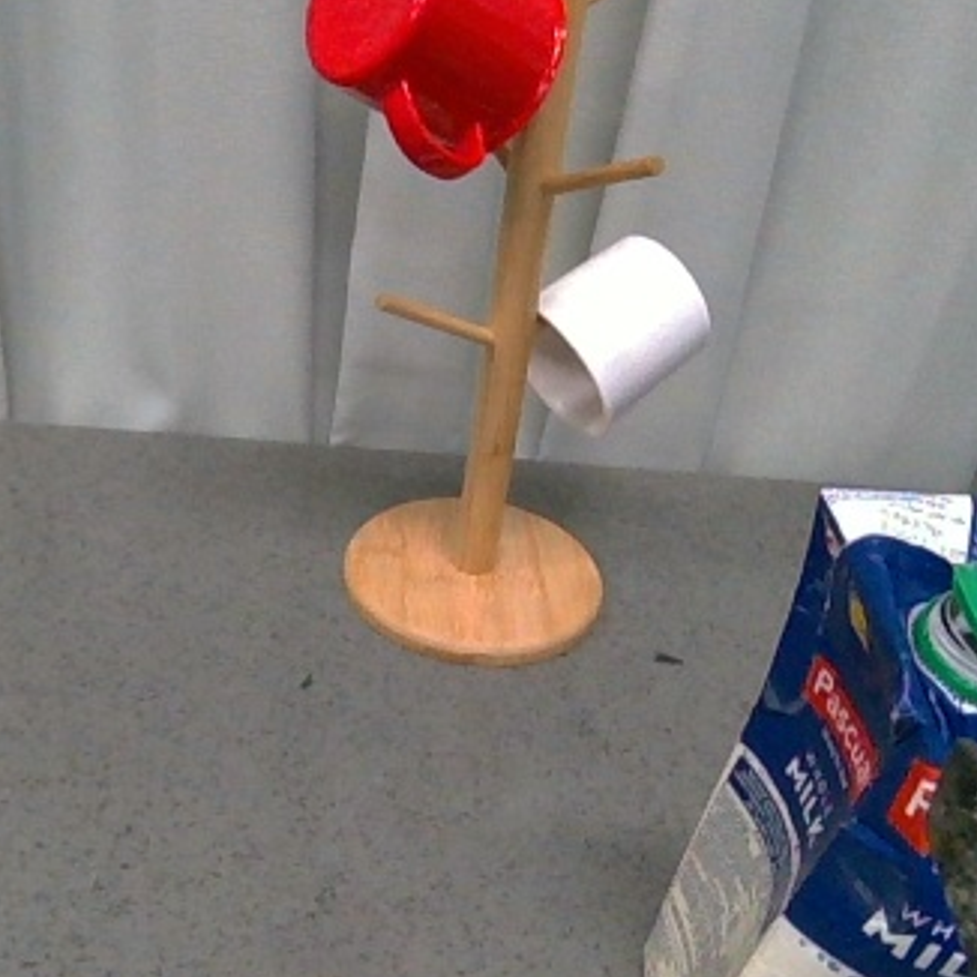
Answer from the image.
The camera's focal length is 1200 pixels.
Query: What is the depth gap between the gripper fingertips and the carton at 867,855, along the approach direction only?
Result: The carton at 867,855 is 0.129 meters ahead.
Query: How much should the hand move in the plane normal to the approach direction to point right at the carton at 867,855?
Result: Move 0.121 meters right and 0.134 meters down.
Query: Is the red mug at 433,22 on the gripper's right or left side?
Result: Right, no doubt.
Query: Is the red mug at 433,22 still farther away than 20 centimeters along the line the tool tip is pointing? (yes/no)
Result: yes
